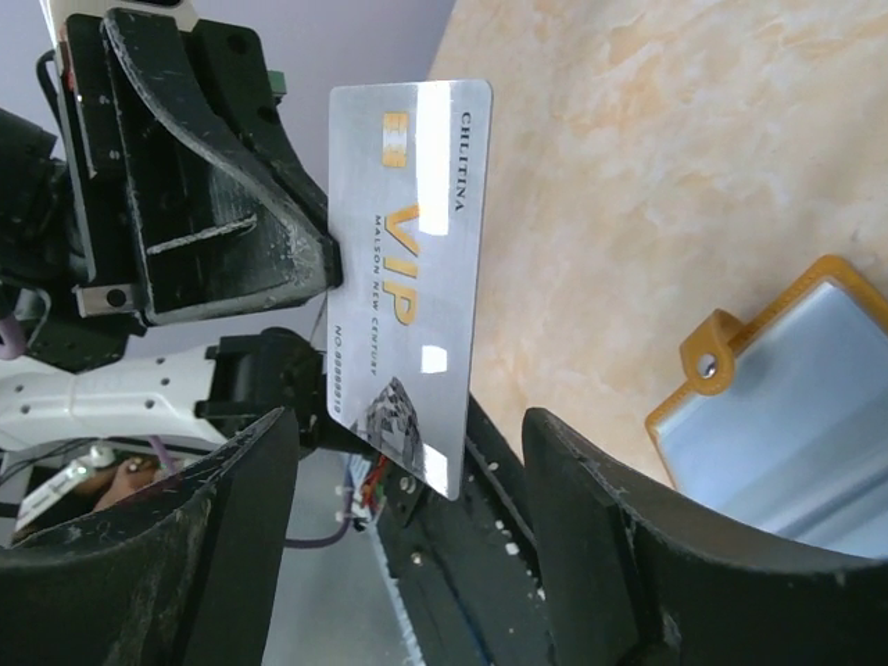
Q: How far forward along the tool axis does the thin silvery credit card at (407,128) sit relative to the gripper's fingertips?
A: 3.2 cm
